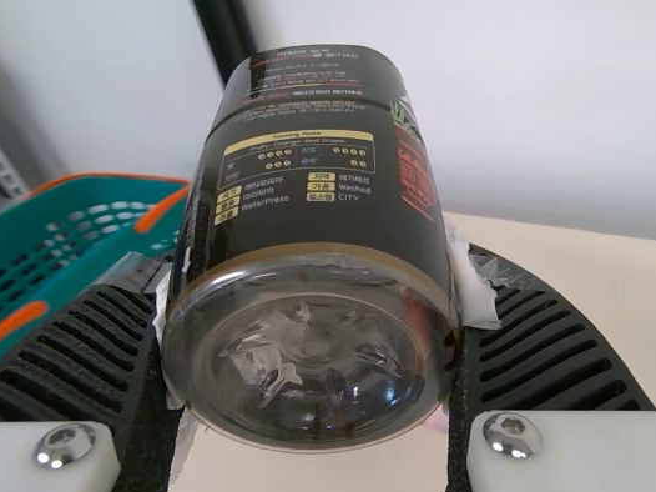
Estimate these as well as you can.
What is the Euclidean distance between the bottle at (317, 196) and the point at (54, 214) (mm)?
780 mm
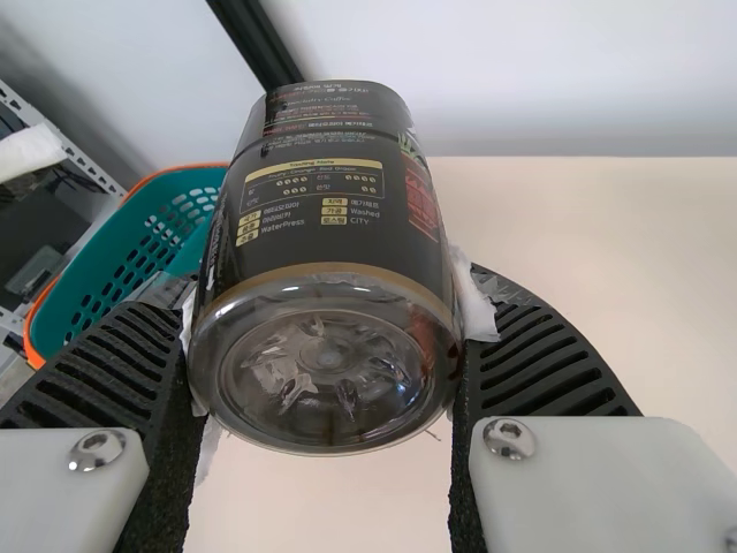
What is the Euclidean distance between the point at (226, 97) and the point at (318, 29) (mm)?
267 mm
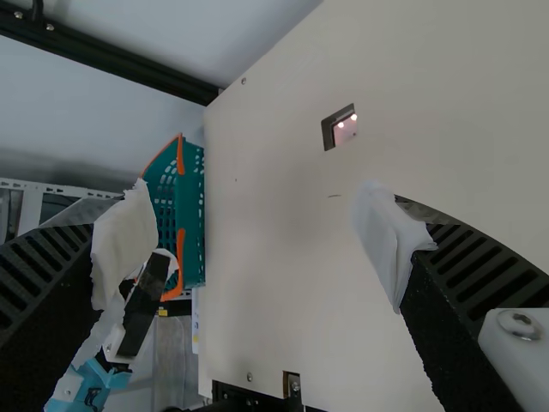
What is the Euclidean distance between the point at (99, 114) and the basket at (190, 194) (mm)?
395 mm
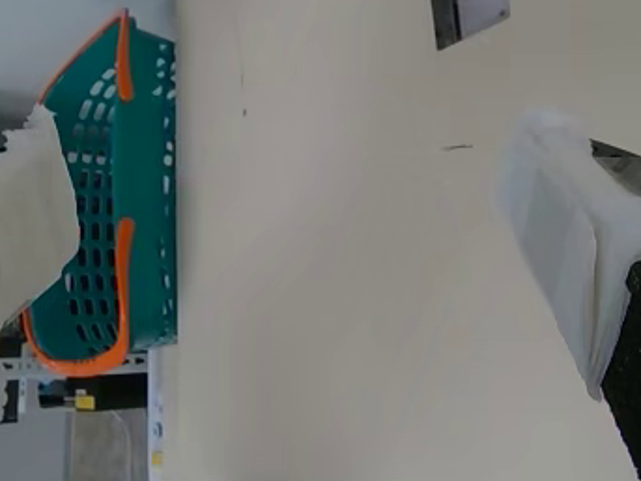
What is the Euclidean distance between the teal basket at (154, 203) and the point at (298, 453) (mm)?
293 mm
